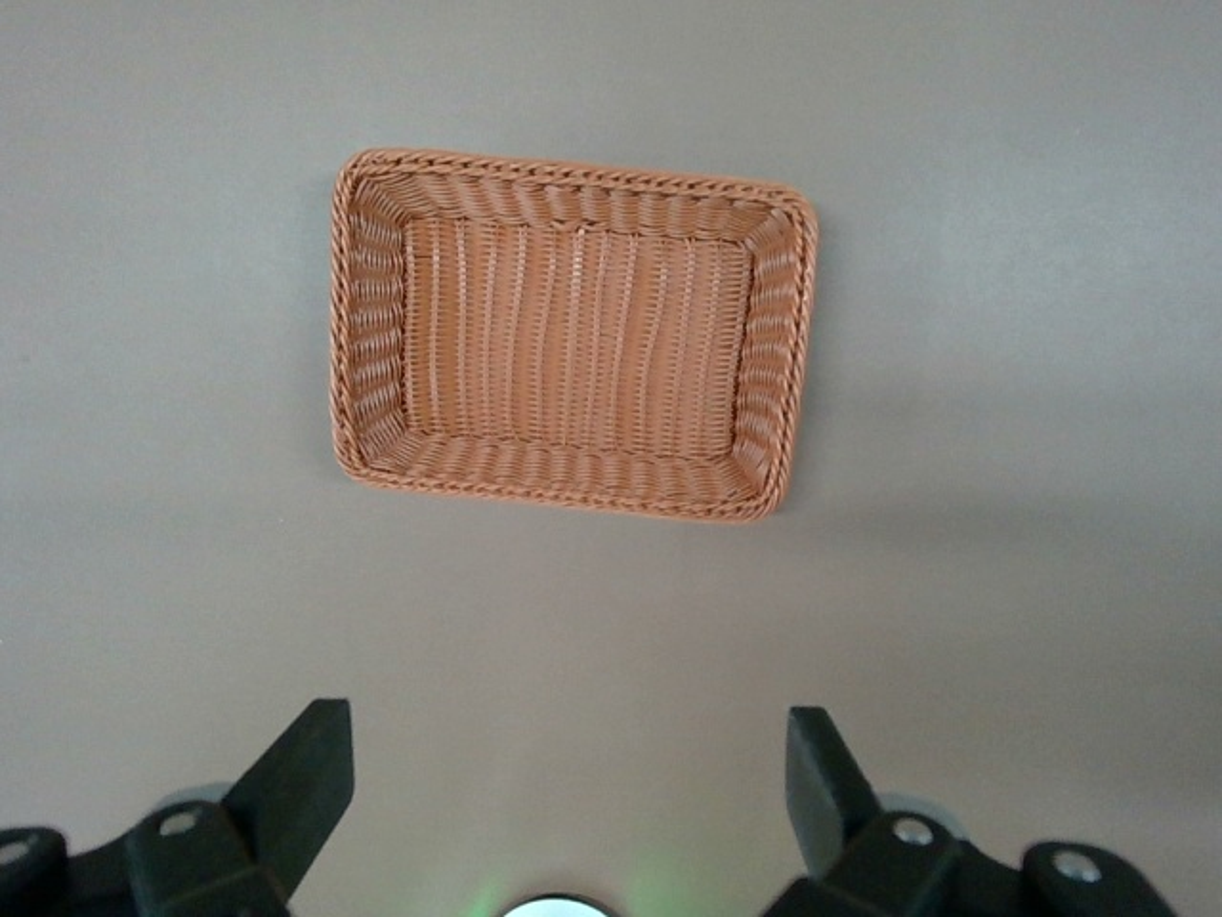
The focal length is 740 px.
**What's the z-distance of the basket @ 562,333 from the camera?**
59.6 centimeters from the camera.

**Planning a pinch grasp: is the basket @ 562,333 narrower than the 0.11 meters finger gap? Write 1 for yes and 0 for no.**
0

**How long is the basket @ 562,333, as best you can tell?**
34.5 centimeters end to end.

